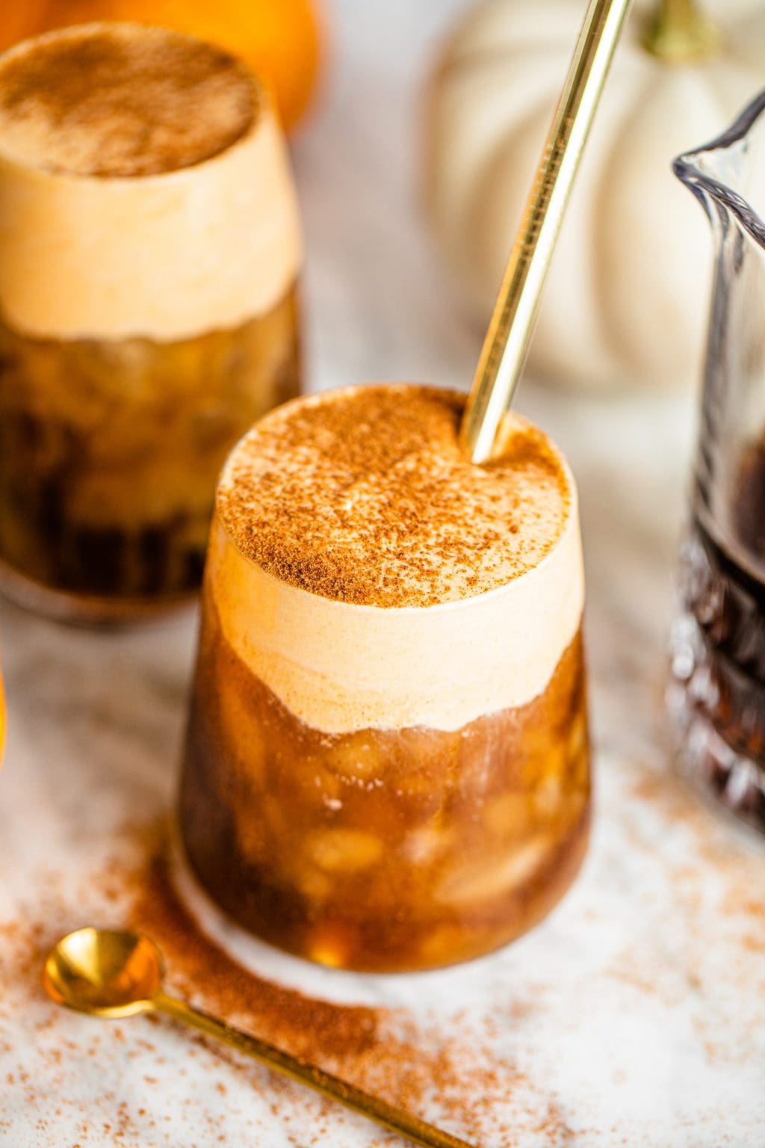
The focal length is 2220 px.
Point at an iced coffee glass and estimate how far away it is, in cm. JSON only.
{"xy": [387, 684], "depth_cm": 41.4}
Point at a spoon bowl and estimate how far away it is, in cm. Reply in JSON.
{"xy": [104, 972], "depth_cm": 45.5}
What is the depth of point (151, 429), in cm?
50.2
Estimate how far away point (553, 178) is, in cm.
41.1
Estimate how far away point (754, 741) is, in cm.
48.4
